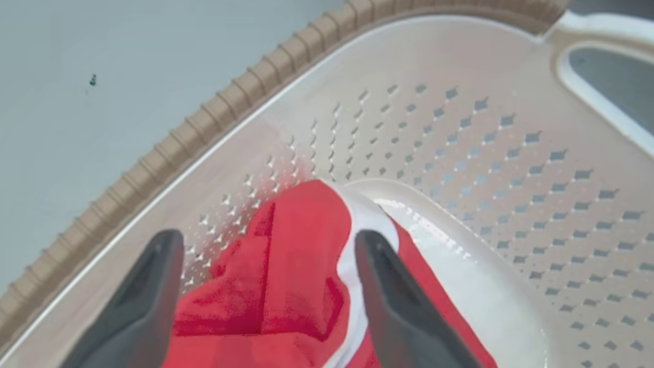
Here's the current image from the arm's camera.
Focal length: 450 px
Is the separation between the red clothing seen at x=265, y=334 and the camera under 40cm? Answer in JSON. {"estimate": true}
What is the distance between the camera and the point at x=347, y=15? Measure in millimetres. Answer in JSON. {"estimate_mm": 160}
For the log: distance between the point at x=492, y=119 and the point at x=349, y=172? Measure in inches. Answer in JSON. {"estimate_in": 3.2}
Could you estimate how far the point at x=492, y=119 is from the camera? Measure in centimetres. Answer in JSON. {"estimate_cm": 21.7}
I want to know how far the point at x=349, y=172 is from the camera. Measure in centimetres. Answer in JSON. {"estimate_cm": 26.1}
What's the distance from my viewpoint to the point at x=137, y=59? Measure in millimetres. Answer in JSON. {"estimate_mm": 323}
